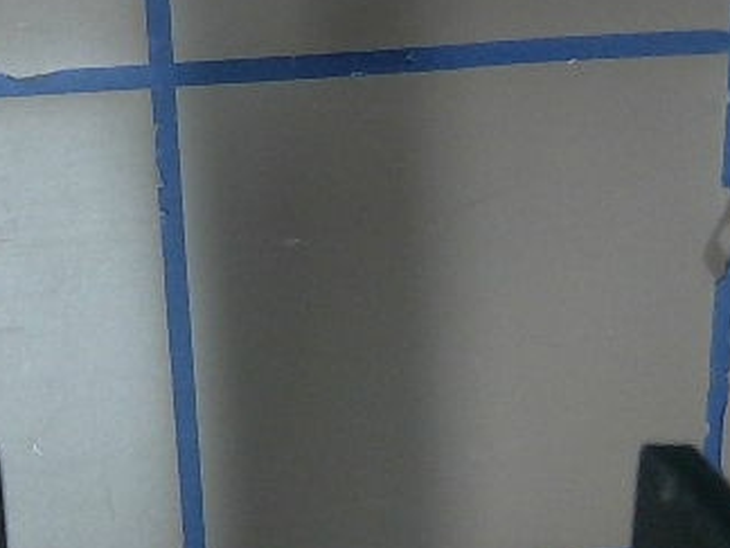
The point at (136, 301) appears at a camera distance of 44.2 centimeters.
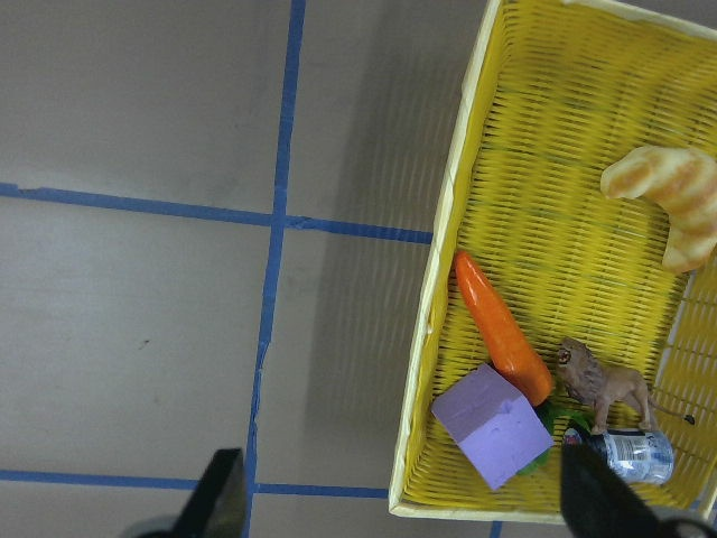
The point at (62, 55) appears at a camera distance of 36.1 centimeters.
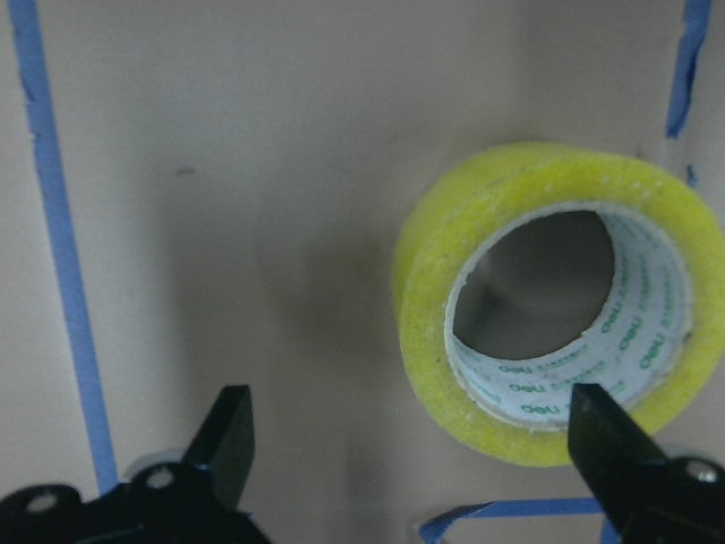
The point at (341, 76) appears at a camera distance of 16.5 centimeters.
